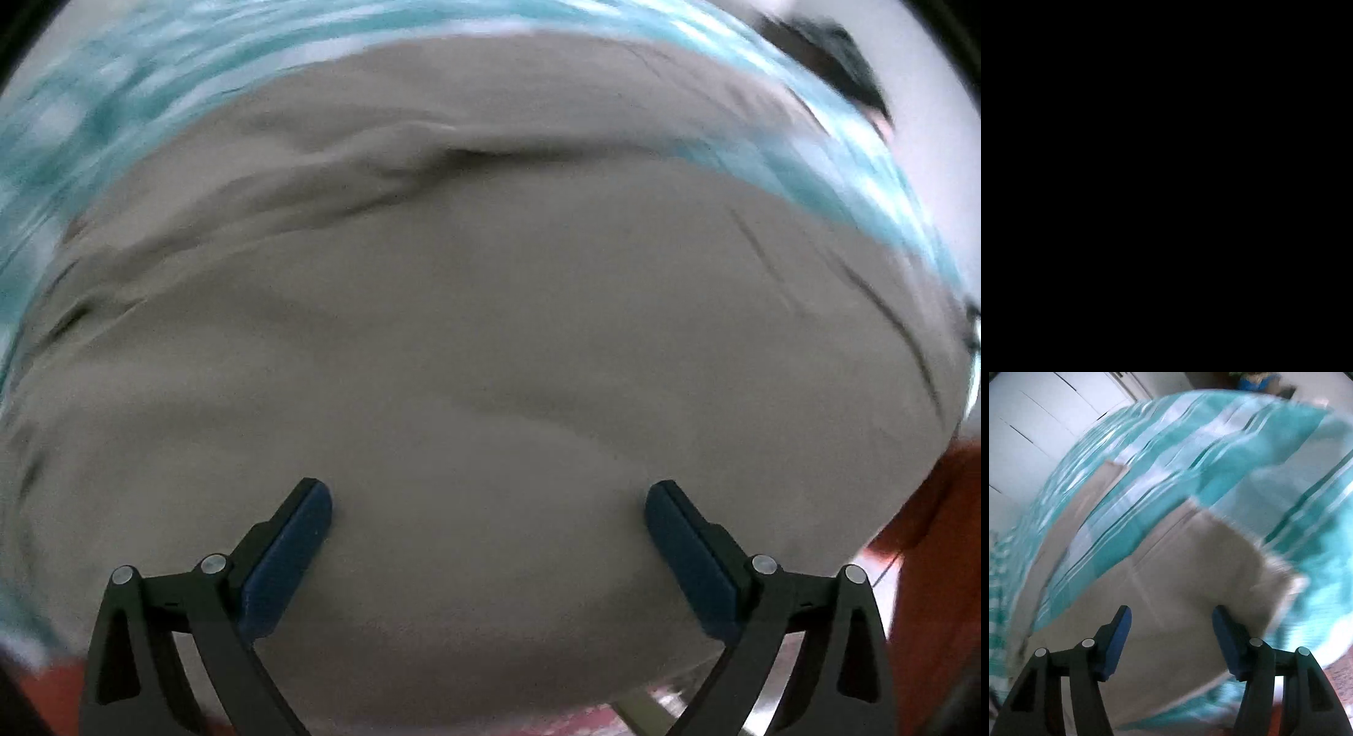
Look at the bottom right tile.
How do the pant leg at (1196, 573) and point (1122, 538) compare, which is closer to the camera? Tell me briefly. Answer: The pant leg at (1196, 573) is nearer the lens.
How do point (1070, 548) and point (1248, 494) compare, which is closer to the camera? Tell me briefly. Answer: Point (1248, 494) is nearer the lens.
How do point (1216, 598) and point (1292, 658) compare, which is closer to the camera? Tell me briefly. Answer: Point (1292, 658) is nearer the lens.
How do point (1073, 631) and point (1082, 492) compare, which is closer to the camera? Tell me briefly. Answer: Point (1073, 631) is nearer the lens.
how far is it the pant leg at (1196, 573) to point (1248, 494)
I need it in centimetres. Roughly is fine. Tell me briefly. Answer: Close to 9cm.
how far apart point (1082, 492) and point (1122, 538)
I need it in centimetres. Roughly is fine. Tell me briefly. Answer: Roughly 28cm.
